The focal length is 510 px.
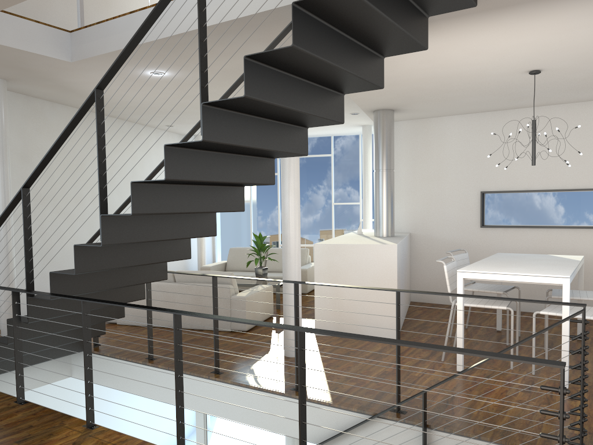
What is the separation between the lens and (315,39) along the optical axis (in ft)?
7.13

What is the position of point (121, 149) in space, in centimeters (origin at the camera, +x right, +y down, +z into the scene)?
(-240, -118, 705)

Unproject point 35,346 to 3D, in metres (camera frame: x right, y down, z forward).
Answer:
(-1.89, 0.80, 3.71)

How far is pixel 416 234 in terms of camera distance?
6211 mm

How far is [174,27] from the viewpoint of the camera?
142 inches

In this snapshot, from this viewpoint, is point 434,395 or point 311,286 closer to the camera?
point 434,395

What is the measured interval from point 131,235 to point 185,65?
2.09m

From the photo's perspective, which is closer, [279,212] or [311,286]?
[311,286]

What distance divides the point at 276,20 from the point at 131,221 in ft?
5.30

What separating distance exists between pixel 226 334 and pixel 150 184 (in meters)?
2.42

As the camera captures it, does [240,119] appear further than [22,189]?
No

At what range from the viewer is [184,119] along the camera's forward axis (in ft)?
23.2

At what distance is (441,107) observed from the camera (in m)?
5.39

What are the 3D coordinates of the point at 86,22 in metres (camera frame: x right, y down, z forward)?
(-1.73, -1.76, 4.23)

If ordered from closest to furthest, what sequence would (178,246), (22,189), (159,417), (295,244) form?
(22,189)
(178,246)
(295,244)
(159,417)

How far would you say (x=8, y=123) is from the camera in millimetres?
5236

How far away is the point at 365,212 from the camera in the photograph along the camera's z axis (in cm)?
793

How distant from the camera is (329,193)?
9.14m

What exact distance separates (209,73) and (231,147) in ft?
7.81

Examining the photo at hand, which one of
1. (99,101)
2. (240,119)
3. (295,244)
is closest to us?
(240,119)

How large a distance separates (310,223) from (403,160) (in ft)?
10.7

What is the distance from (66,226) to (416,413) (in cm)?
472

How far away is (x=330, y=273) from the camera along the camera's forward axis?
4.66 metres
